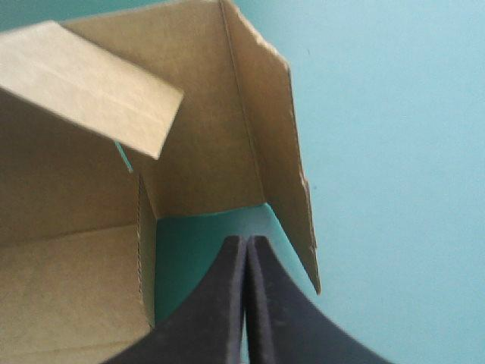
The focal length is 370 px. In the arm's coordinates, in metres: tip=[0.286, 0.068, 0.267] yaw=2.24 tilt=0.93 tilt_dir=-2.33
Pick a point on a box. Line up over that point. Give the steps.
Box: pixel (179, 76)
Spot straight below the gripper: (285, 340)
Gap right in the image ≈ -0.057 m
Gap up in the image ≈ 0.149 m
Image right, in the arm's axes = (cos(yaw), sin(yaw)) = (cos(2.24), sin(2.24)) = (-0.620, 0.784)
Image up, in the arm's axes = (-sin(yaw), cos(yaw)) = (-0.784, -0.620)
Move = gap right × image right + gap up × image up = -0.057 × (-0.620, 0.784) + 0.149 × (-0.784, -0.620) = (-0.081, -0.137) m
Goal = tip + move = (0.286, 0.068) + (-0.081, -0.137) = (0.205, -0.069) m
Distance to move = √((-0.081)² + (-0.137)²) = 0.159 m
Lined up before the move (within 0.02 m)? 0.159 ≥ 0.02, so no
